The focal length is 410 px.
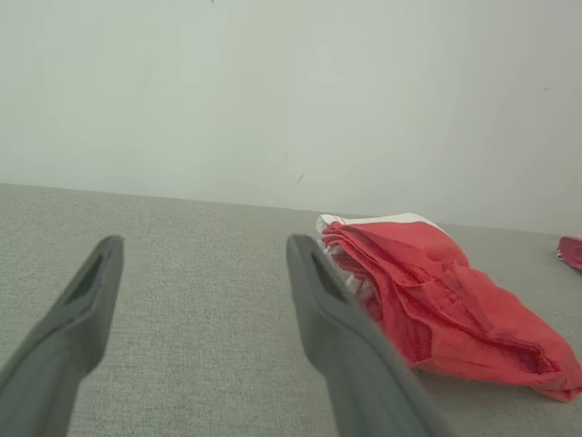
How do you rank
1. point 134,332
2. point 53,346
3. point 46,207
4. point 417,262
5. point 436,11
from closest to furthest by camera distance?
point 53,346
point 134,332
point 417,262
point 46,207
point 436,11

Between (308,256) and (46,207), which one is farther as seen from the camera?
(46,207)

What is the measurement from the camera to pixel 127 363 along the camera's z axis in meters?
0.25

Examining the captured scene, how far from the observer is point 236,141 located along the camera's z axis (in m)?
0.67

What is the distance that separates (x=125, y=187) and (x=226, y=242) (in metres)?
0.33

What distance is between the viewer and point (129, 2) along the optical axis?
55.0cm

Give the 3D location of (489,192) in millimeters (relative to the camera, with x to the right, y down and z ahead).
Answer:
(356, -47, 841)

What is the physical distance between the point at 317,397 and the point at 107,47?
54.8cm

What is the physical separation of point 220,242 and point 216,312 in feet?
0.36

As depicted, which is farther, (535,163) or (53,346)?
(535,163)

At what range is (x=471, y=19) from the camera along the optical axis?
0.70 m

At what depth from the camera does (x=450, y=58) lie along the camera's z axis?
0.71 metres

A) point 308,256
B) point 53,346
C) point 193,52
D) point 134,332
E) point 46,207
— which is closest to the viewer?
point 53,346

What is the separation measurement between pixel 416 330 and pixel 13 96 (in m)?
0.62

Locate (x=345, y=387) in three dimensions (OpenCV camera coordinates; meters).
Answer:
(0.010, 0.031, 0.077)

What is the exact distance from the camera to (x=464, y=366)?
274 millimetres

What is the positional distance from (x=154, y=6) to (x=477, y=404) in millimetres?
594

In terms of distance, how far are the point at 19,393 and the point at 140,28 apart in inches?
24.43

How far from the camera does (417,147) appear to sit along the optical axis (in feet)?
2.50

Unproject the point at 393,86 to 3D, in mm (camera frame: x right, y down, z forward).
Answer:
(158, -209, 707)

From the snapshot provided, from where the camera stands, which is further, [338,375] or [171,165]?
[171,165]

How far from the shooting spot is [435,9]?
67.5 centimetres

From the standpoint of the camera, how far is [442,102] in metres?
0.74
